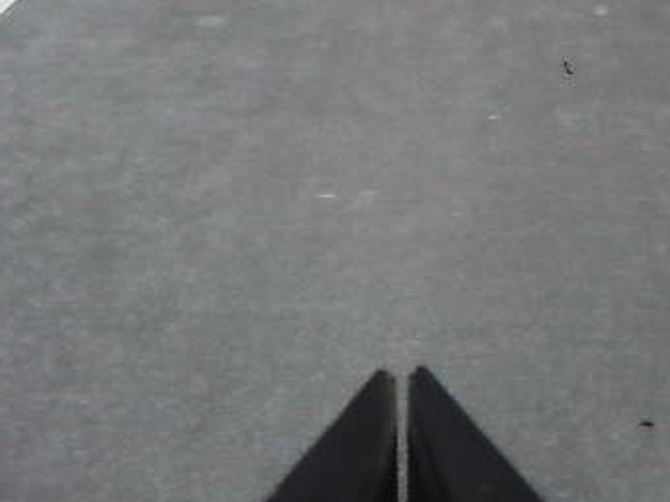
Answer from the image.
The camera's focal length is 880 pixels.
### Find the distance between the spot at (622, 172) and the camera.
Roughly 0.376 metres.

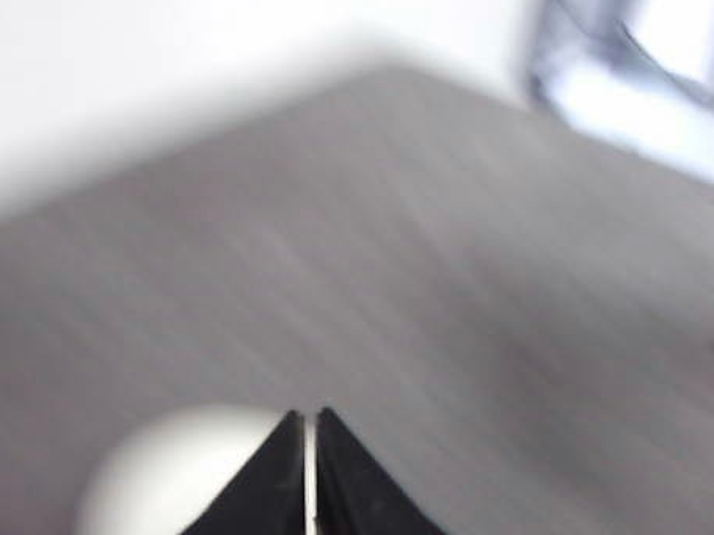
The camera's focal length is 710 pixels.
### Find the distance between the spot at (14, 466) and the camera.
Roughly 0.497 metres.

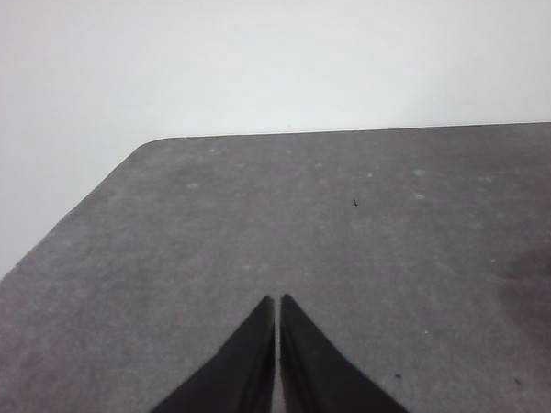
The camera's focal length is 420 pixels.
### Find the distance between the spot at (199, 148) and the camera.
Roughly 0.711 metres.

